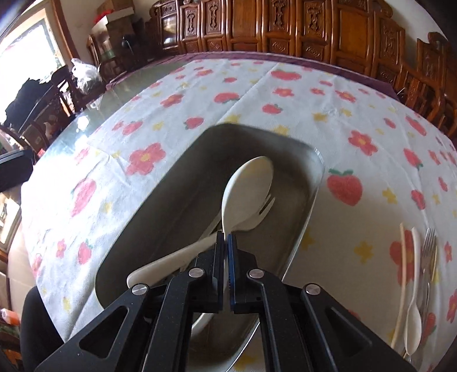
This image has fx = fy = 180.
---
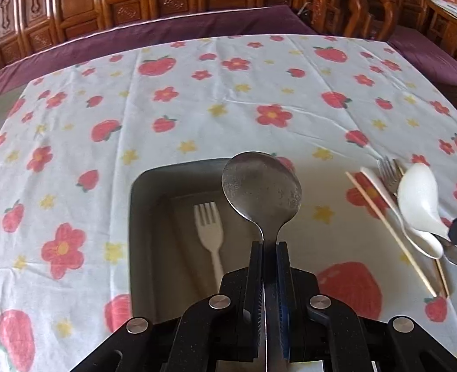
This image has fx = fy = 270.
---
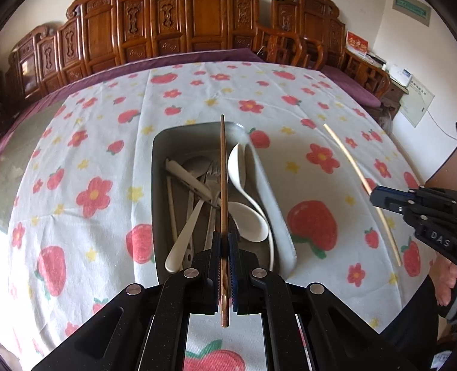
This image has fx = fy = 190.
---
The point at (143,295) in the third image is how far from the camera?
2.4 inches
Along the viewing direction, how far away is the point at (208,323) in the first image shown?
4.8 inches
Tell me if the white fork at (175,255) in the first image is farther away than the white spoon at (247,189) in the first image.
nope
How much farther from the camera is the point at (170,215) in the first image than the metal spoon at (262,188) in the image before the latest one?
1.5 inches
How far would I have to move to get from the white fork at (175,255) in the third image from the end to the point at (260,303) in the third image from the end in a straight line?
2.9 inches
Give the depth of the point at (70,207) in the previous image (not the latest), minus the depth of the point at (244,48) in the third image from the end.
-26.6 inches
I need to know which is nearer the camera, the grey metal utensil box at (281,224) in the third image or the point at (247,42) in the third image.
the grey metal utensil box at (281,224) in the third image
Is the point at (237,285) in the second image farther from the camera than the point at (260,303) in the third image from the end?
yep
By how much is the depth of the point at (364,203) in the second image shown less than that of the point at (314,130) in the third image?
2.2 inches
